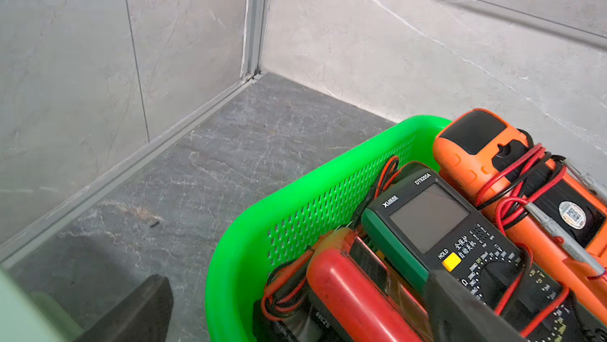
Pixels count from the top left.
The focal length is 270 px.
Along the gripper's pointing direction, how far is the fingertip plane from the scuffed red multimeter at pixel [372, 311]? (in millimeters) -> Around 36 millimeters forward.
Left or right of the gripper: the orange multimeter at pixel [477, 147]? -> Right, judging by the image.
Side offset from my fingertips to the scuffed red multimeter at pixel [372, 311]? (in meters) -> Should be 0.043 meters right.
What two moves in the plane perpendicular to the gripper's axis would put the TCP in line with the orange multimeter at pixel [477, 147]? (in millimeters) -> Move the gripper 159 millimeters right and 28 millimeters down.
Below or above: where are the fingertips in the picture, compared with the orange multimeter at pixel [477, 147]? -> In the picture, the fingertips are below the orange multimeter at pixel [477, 147].
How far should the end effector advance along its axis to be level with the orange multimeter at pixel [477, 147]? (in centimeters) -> Looks like 14.9 centimeters.
